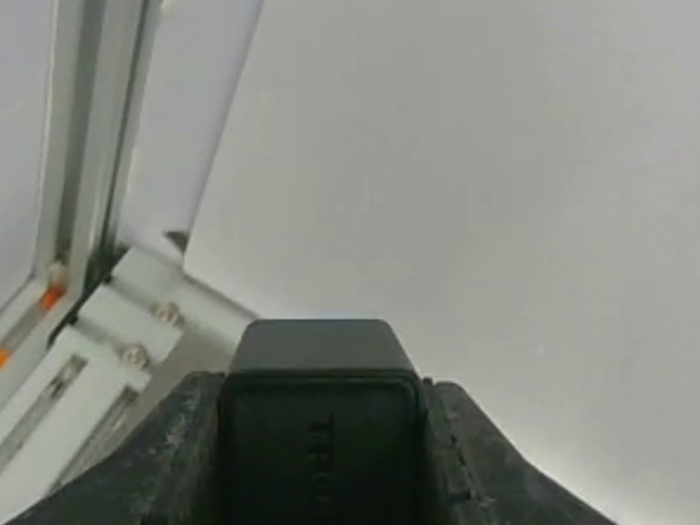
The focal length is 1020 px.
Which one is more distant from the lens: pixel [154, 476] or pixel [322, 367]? Pixel [322, 367]
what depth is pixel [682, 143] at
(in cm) About 35.2 cm
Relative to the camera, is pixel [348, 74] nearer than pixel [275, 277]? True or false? True
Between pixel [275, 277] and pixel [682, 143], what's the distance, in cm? About 21.0 cm
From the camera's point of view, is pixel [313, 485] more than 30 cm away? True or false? False
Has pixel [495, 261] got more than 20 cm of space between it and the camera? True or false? True
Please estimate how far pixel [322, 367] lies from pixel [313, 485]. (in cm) About 1.5 cm
